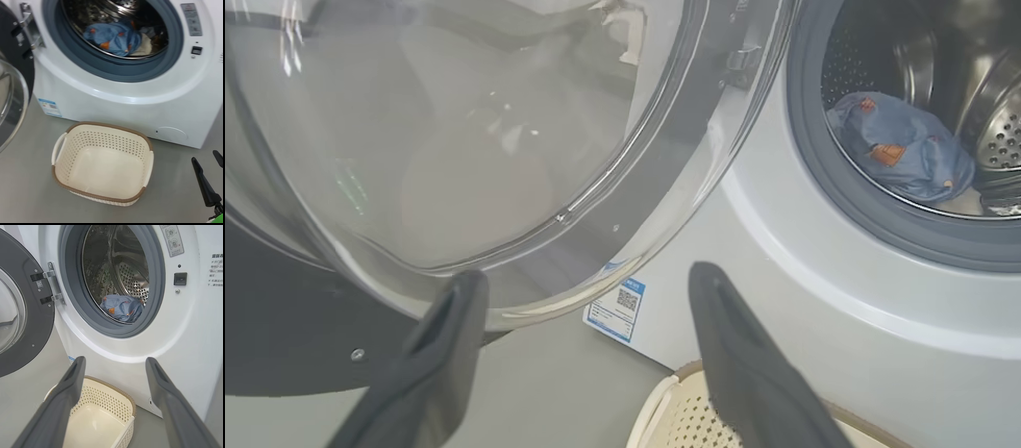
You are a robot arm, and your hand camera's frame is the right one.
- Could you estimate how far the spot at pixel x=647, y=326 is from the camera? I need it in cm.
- Approx. 61.3 cm.
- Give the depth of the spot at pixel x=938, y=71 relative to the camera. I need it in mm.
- Approx. 616 mm.
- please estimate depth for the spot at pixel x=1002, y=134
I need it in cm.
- Approx. 61.0 cm.
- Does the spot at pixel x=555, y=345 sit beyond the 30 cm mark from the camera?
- Yes.
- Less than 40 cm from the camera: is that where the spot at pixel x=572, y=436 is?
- No.
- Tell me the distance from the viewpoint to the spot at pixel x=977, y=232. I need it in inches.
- Approx. 17.1 in.
